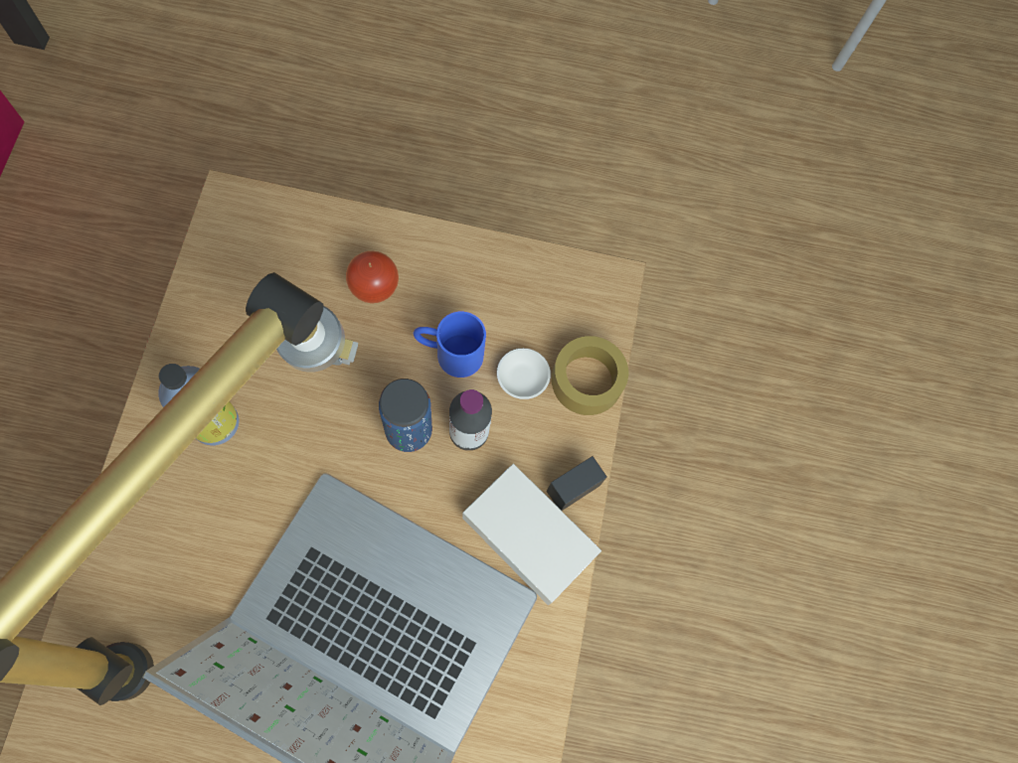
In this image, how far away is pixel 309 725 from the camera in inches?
41.75

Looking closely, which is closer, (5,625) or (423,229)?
(5,625)

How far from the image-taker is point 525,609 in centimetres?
123.8

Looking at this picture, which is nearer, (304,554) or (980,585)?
(304,554)

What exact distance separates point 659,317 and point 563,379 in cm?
90.4

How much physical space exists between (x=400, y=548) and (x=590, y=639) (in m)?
0.798

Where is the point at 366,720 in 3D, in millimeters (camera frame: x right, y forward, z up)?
(-180, 1137, -428)

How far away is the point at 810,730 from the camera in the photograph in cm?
188.2

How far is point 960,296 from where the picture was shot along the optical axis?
222.3 centimetres

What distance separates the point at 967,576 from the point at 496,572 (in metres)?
1.294

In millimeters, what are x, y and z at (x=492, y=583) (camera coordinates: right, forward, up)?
(-23, 1246, -280)

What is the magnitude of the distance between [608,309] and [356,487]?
18.49 inches

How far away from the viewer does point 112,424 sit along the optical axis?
78.29 inches

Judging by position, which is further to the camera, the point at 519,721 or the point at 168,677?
the point at 519,721

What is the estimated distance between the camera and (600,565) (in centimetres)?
196.1

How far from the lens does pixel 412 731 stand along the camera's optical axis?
1.170 metres

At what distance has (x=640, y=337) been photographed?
7.002 feet
